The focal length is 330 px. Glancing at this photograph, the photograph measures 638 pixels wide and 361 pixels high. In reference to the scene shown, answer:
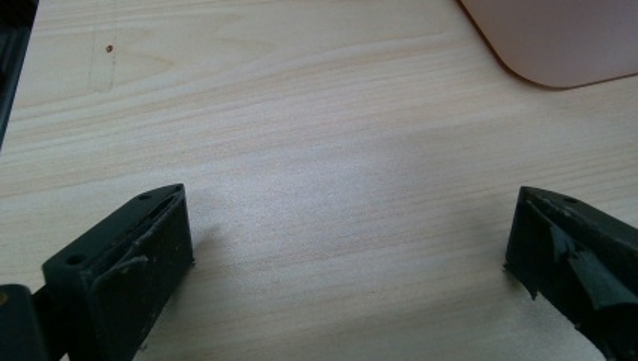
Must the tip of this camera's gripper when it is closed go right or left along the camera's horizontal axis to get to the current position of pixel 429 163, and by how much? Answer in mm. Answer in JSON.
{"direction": "right", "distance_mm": 27}

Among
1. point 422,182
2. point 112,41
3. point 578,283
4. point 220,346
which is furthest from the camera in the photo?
point 112,41

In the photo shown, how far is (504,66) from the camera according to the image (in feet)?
0.422

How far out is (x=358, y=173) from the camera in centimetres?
10.9

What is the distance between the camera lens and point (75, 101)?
12.3 cm

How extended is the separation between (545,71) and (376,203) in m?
0.089

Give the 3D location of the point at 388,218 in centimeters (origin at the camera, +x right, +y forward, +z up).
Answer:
(2.2, 10.2, -1.2)

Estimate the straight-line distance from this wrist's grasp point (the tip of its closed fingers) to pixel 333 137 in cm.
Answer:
2.2

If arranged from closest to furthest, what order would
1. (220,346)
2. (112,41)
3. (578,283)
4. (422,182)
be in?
(578,283) < (220,346) < (422,182) < (112,41)

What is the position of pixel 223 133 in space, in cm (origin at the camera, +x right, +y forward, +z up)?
(-3.3, 11.6, 1.7)

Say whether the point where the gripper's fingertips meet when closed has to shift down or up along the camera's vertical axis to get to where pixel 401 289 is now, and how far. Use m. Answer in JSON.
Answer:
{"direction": "down", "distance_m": 0.025}

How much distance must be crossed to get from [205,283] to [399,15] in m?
0.131

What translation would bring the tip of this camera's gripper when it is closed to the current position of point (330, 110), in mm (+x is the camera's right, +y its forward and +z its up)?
(-6, 8, 32)

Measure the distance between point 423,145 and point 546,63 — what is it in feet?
0.216

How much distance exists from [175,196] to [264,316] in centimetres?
4.1

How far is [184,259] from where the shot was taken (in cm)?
8.4

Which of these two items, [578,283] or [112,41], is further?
[112,41]

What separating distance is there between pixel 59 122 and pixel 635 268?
0.166 meters

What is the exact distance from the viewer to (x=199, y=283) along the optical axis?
94 millimetres

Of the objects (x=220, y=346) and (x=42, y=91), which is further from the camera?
(x=42, y=91)

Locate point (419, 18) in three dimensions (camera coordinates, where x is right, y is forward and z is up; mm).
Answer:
(44, 140, 70)

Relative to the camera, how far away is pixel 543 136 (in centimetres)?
11.4

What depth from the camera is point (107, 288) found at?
56 mm

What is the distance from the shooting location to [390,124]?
4.61 inches

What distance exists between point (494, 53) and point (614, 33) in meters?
0.053

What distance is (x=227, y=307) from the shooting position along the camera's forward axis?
0.091m
